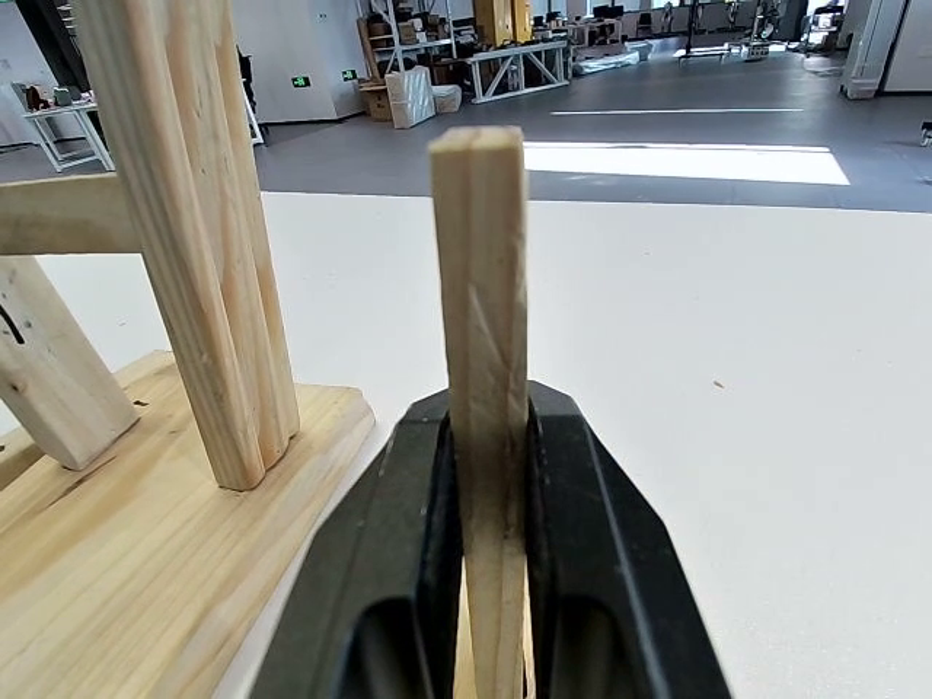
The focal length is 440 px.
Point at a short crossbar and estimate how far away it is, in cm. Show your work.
Pixel: (485, 364)
Edge pixels: (451, 416), (528, 410)
Span in pixels = sqrt((528 - 451)**2 + (416 - 410)**2) = 77 px
True span ~ 1.2 cm
Distance from the camera = focal length * true span / span in pixels = 440 * 1.2 / 77 = 6.9 cm
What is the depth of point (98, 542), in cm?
16.8
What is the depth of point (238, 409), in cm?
15.8
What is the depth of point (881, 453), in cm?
18.8
